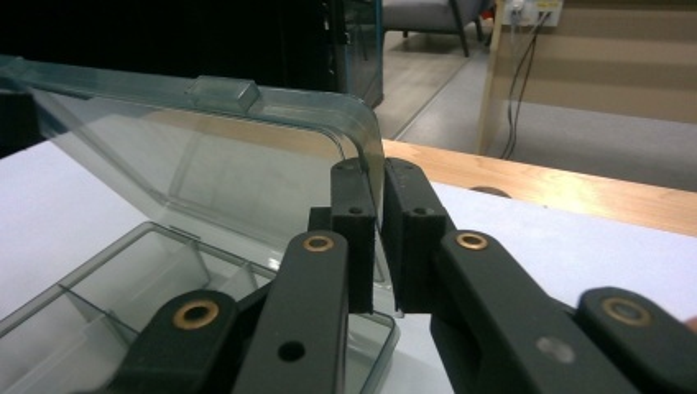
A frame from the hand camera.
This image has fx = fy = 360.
<question>Please identify which of the surface at 270,51 and the surface at 625,155 is nearest the camera. Answer in a sentence.</question>
<answer>The surface at 270,51 is nearer.</answer>
<question>At what distance from the camera does the surface at 423,84 appear? Tell me briefly.</question>
<answer>Looks like 8.2 ft.</answer>
<question>How much distance separates the camera from the surface at 101,294? Tell me briefly.</question>
<answer>Depth: 0.8 ft.</answer>
<question>distance camera the surface at 58,245
Tell me briefly.</question>
<answer>Depth: 1.0 ft.</answer>
<question>For the log: distance between the surface at 625,155 and the surface at 101,294? Tell me briefly.</question>
<answer>Approximately 6.5 ft.</answer>
<question>Between the surface at 423,84 and the surface at 270,51, what's the distance? Tell me briefly.</question>
<answer>About 4.9 ft apart.</answer>
<question>Give an estimate of the distance between the surface at 456,74 and the surface at 155,247. Answer in a sentence.</question>
<answer>It comes to 8.9 ft.</answer>
